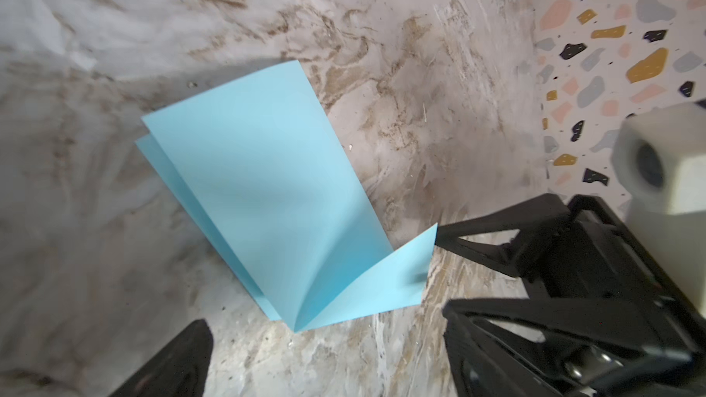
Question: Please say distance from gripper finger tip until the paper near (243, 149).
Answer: ~8.4 cm

